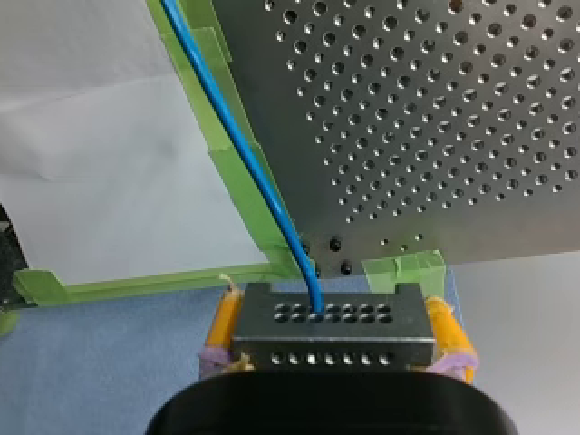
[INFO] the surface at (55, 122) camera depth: 0.467 m.
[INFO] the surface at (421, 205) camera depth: 0.436 m.
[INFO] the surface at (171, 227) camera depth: 0.508 m.
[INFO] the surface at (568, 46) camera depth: 0.332 m.
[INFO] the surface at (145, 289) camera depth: 0.582 m.
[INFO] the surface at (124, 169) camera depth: 0.475 m.
